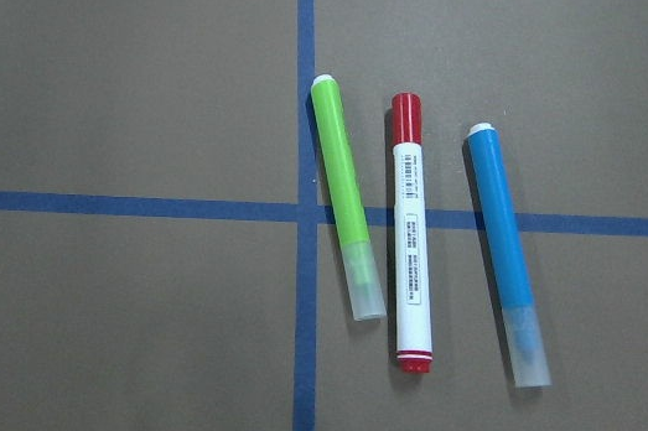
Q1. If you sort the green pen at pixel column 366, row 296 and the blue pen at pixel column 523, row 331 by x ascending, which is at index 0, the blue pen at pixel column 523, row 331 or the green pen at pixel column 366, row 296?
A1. The green pen

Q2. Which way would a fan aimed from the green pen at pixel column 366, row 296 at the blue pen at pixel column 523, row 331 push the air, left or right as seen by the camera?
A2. Right

